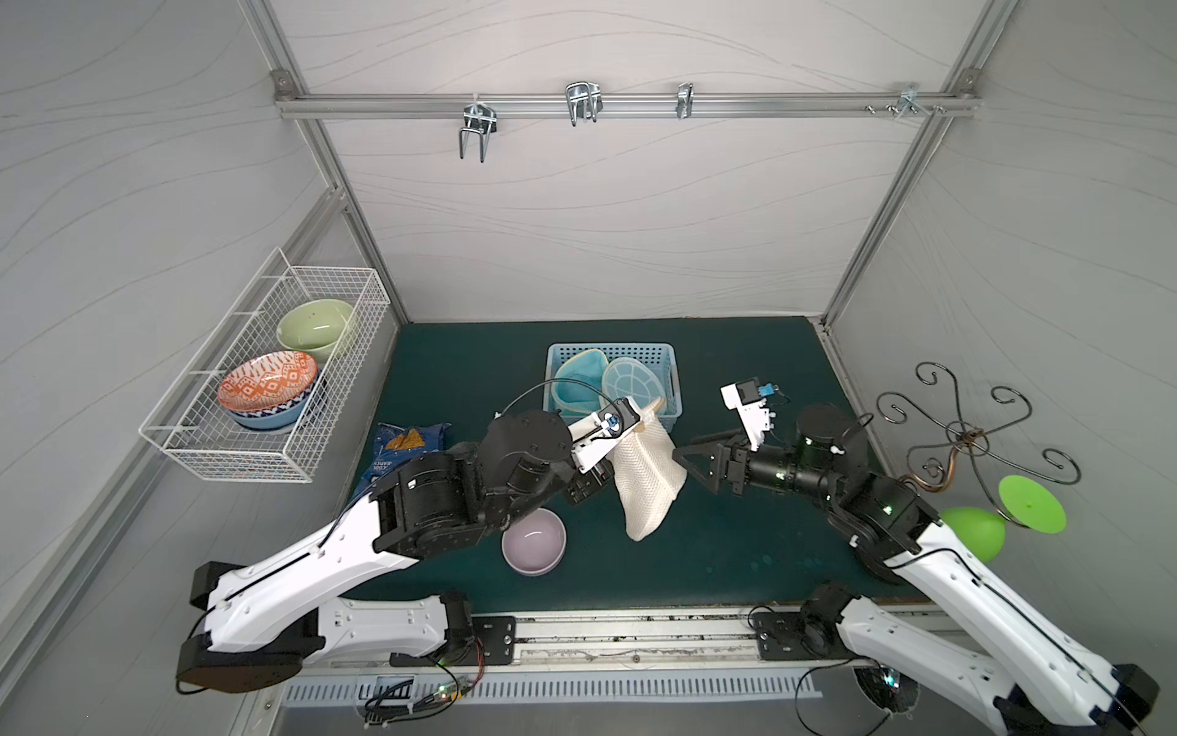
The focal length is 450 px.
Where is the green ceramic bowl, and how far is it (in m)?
(317, 327), 0.752 m
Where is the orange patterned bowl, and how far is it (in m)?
(290, 373), 0.659 m
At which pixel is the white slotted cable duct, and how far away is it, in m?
(629, 687), 0.714 m
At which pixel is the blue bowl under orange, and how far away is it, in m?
(289, 413), 0.586 m
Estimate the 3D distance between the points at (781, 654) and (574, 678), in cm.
34.4
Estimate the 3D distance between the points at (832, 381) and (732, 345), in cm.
25.8
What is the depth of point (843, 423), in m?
0.50
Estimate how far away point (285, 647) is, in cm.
44.4
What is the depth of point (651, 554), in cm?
82.1
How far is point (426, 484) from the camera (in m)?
0.39
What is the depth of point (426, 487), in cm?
39.2
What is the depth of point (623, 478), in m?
0.62
